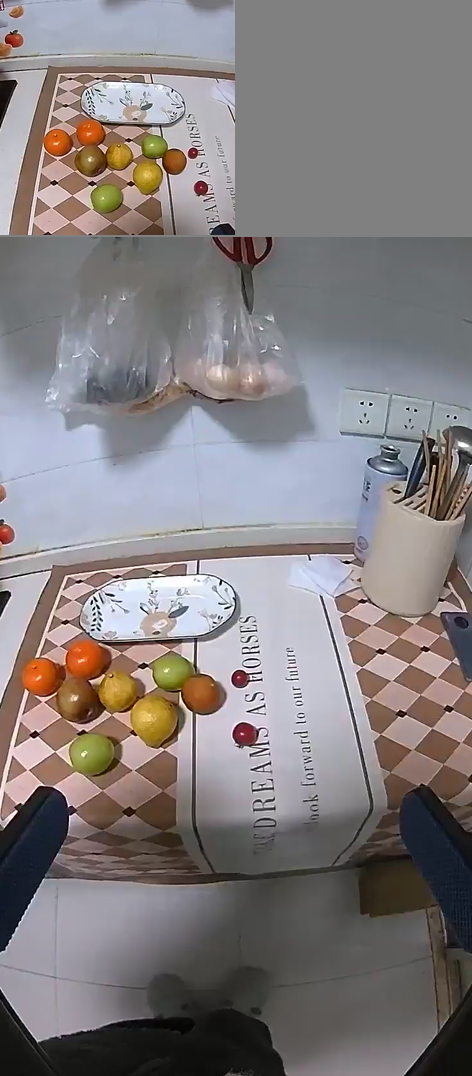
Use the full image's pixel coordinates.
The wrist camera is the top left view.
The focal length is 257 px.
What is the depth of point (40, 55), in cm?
78.7
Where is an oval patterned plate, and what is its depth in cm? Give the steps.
Pixel: (133, 103)
Endpoints: (79, 101), (186, 105)
Size in the image = sqrt((186 - 79)^2 + (105 - 101)^2) = 107 px
True size ≈ 29.1 cm
Depth = focal length * true size / size in the image = 257 * 29.1 / 107 = 69.9 cm
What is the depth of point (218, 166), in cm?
57.9
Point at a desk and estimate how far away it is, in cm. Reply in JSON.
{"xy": [26, 117], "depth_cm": 67.9}
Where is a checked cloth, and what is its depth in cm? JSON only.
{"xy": [101, 234], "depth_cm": 48.7}
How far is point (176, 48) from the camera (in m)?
0.76
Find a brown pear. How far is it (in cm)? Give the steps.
Pixel: (90, 160)
Endpoints: (80, 151), (101, 172)
Size in the image = sqrt((101 - 80)^2 + (172 - 151)^2) = 30 px
True size ≈ 6.3 cm
Depth = focal length * true size / size in the image = 257 * 6.3 / 30 = 54.0 cm
